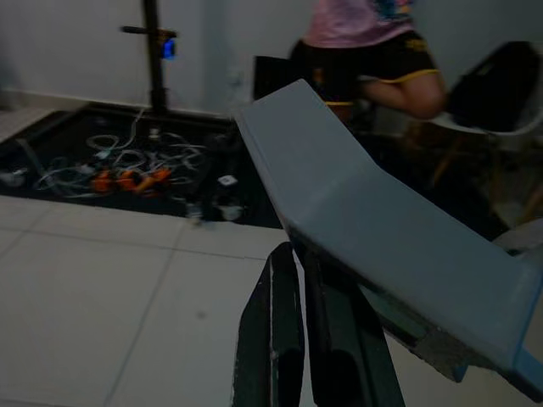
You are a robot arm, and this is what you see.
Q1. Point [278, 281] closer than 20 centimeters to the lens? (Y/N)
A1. Y

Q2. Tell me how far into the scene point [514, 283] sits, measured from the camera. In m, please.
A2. 0.072 meters

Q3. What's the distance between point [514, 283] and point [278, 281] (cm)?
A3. 5.0 centimeters

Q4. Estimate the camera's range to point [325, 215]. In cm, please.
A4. 8.0 centimeters

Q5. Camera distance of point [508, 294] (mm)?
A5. 71 millimeters

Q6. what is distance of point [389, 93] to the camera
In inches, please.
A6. 41.7 inches

